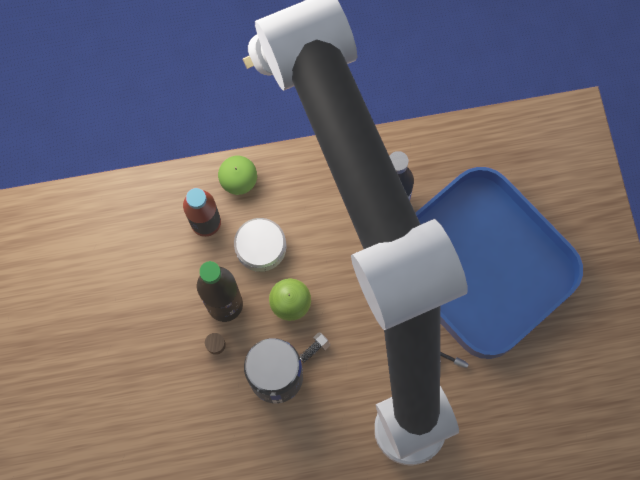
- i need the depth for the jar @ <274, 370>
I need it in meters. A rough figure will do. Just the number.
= 1.6
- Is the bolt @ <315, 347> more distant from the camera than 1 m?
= Yes
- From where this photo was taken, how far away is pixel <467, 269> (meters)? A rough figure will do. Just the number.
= 1.8
